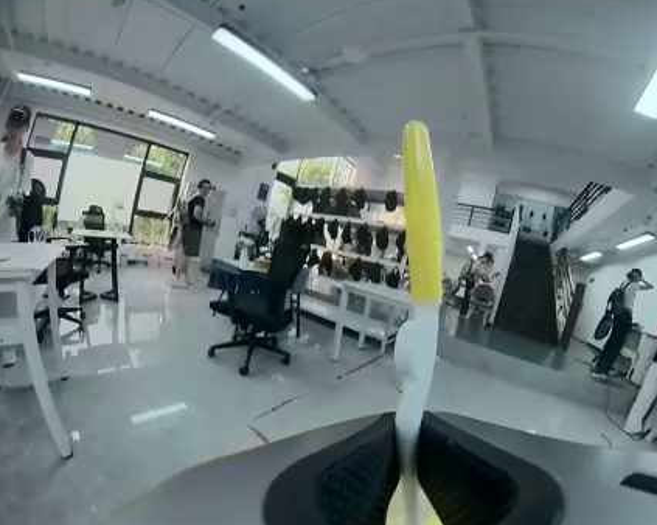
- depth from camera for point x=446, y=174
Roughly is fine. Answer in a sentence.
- The estimated depth of point x=446, y=174 from the camera is 107 in.
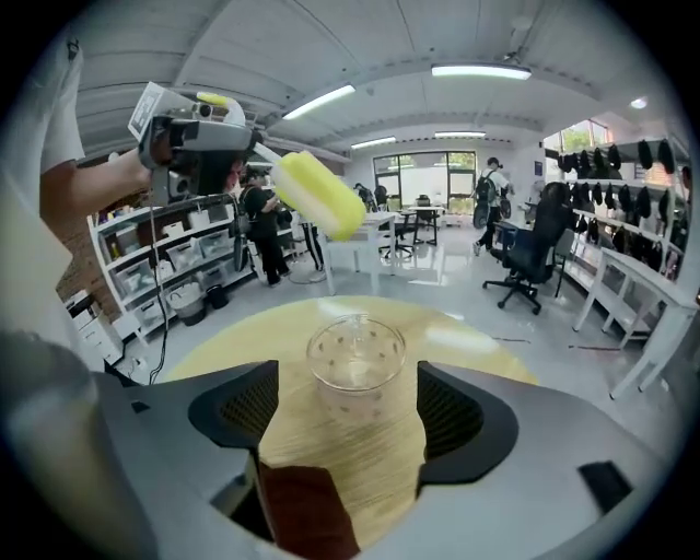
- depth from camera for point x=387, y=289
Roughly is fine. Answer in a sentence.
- The estimated depth of point x=387, y=289 from the camera is 72 in.
